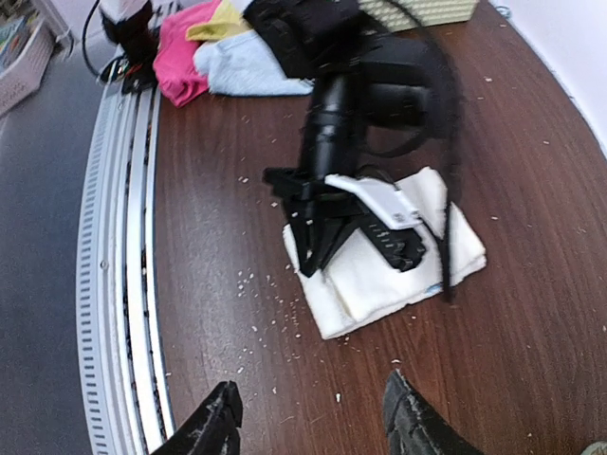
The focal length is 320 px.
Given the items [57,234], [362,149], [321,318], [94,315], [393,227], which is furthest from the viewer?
[57,234]

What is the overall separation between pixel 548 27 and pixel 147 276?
0.82 m

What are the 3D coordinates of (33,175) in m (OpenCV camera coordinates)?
(-0.488, -0.089, 0.422)

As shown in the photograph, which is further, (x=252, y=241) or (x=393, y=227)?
(x=252, y=241)

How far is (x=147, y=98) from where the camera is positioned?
0.46 metres

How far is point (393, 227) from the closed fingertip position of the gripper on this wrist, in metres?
0.15

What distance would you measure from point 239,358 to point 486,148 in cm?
40.3

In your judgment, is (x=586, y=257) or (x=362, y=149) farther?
(x=586, y=257)

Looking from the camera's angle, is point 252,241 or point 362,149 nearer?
point 362,149

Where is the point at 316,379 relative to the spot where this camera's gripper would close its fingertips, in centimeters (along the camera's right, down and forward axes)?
(0.7, 10.0, 20.6)

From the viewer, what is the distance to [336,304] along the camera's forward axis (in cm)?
30.1

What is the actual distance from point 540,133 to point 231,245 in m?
0.47

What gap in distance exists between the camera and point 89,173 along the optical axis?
0.41 meters

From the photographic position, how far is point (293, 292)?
33.2cm

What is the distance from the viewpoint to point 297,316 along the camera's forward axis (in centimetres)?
32.3

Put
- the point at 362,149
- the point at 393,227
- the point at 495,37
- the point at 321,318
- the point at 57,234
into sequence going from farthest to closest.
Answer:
1. the point at 495,37
2. the point at 57,234
3. the point at 321,318
4. the point at 362,149
5. the point at 393,227

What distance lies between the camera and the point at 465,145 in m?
0.39

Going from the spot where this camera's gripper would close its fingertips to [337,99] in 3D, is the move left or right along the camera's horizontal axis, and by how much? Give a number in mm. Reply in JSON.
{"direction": "right", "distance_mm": 22}

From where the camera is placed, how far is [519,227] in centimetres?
34.0

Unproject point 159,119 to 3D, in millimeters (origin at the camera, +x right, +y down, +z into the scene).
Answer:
(-226, -161, 437)

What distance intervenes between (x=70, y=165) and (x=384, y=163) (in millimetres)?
483

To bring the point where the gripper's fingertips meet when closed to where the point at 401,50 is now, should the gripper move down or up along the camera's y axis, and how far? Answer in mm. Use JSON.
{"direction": "up", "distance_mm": 176}

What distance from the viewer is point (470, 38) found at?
0.47 meters

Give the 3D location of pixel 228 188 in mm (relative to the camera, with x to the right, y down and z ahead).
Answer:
(-98, -46, 383)

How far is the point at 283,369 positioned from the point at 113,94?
0.53 m

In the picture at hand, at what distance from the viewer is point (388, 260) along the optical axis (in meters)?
0.23

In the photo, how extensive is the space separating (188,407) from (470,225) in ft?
1.24
